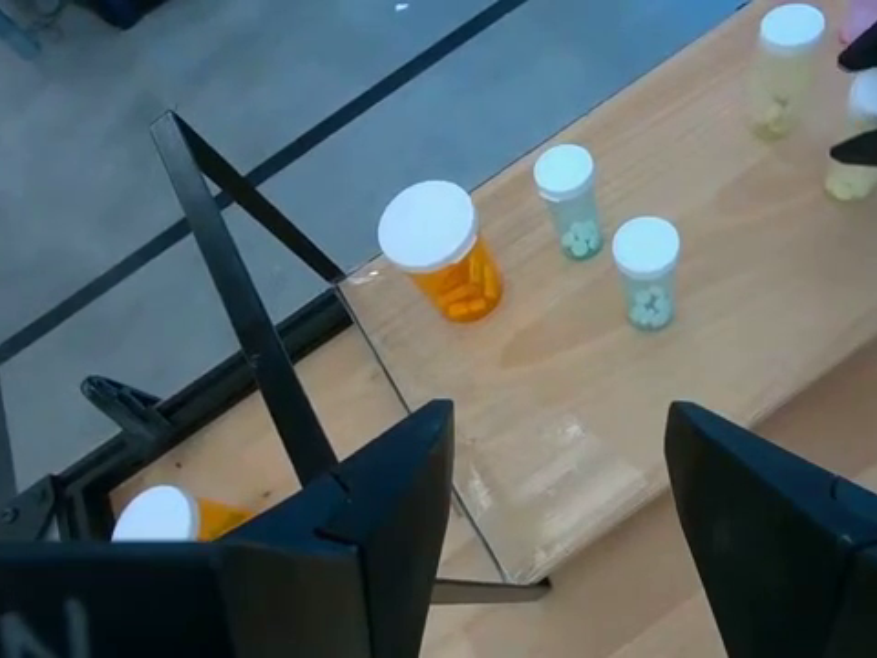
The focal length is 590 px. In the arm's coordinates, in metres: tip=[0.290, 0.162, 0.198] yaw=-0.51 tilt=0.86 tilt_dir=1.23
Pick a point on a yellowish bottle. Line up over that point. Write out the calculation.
Yellowish bottle: at (790, 35)
Spot straight below the gripper: (610, 569)
Offset right in the image: about 0.103 m
Offset up in the image: about 0.205 m
Image right, in the arm's axes = (cos(yaw), sin(yaw)) = (cos(-0.51), sin(-0.51)) = (0.873, -0.488)
Image up, in the arm's axes = (-sin(yaw), cos(yaw)) = (0.488, 0.873)
Move = offset right * image right + offset up * image up = 0.103 * (0.873, -0.488) + 0.205 * (0.488, 0.873) = (0.190, 0.129) m
Goal = tip + move = (0.290, 0.162) + (0.190, 0.129) = (0.480, 0.291) m
Distance to move = sqrt(0.190^2 + 0.129^2) = 0.230 m
Lined up to begin with (within 0.02 m)? 0.230 >= 0.02, so no
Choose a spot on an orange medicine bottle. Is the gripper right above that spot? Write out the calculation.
Orange medicine bottle: at (430, 225)
Spot straight below the gripper: (610, 569)
Offset right in the image: about -0.063 m
Offset up in the image: about 0.132 m
Image right, in the arm's axes = (cos(yaw), sin(yaw)) = (cos(-0.51), sin(-0.51)) = (0.873, -0.488)
Image up, in the arm's axes = (-sin(yaw), cos(yaw)) = (0.488, 0.873)
Move = offset right * image right + offset up * image up = -0.063 * (0.873, -0.488) + 0.132 * (0.488, 0.873) = (0.009, 0.146) m
Goal = tip + move = (0.290, 0.162) + (0.009, 0.146) = (0.299, 0.308) m
Distance to move = sqrt(0.009^2 + 0.146^2) = 0.146 m
Lined up (within 0.02 m)? 0.146 >= 0.02, so no
